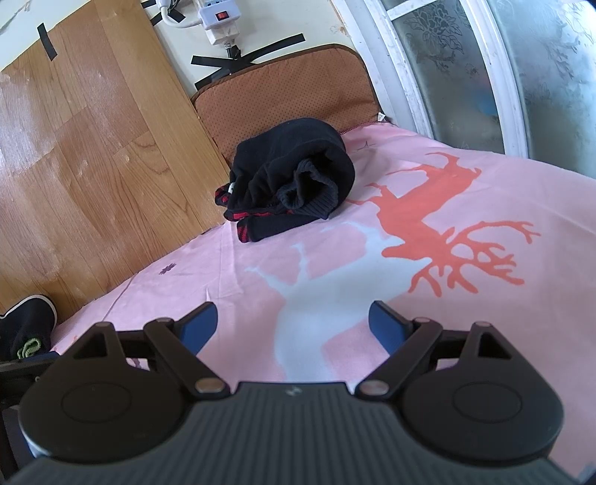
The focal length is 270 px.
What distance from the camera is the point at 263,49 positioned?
0.46m

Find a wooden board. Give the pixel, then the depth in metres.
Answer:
(82, 168), 0.423 metres

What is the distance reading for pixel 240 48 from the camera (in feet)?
1.46

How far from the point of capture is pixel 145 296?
361 mm

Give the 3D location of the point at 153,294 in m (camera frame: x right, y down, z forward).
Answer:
(-0.190, 0.076, 0.350)

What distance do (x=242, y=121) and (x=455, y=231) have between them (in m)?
0.42

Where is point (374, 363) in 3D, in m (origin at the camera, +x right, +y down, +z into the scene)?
(0.046, 0.066, 0.134)

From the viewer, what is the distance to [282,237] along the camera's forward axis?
1.039 ft

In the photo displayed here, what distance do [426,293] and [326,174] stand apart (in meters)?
0.18

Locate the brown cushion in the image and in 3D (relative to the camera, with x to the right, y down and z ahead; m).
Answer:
[282, 89], at (-0.013, -0.290, 0.478)

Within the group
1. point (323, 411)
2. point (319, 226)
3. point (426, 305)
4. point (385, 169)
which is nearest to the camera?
point (323, 411)

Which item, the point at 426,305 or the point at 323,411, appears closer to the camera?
the point at 323,411

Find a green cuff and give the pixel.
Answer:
[25,352]

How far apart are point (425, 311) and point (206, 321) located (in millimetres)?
120

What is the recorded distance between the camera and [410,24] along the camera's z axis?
14.96 inches

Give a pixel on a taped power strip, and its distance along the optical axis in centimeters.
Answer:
(220,18), 35.9 centimeters

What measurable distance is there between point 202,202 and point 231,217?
6.04 inches

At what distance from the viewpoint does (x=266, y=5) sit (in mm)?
421

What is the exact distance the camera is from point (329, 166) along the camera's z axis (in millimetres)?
298

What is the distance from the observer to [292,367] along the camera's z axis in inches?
6.08

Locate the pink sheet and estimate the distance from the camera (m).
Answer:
(465,317), 0.127 m

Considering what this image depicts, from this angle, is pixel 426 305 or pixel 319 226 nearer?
pixel 426 305
